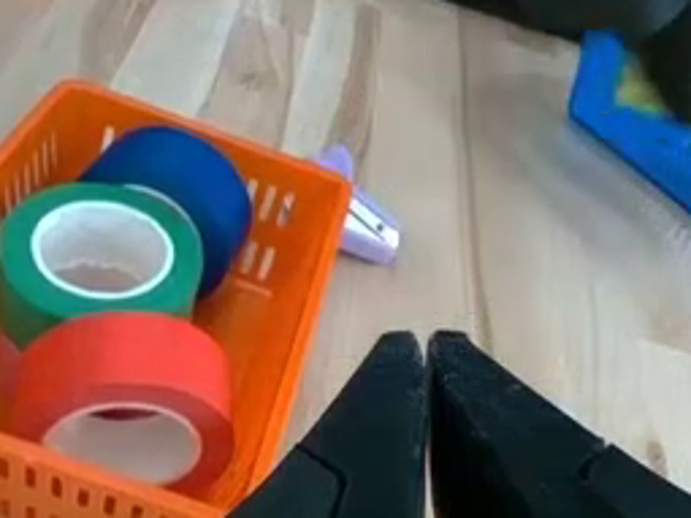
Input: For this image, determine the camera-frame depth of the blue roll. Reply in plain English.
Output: Roughly 29.5 cm from the viewpoint.
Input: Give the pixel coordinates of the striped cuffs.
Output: This photo doesn't show any striped cuffs.
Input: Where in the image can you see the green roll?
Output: (98, 259)
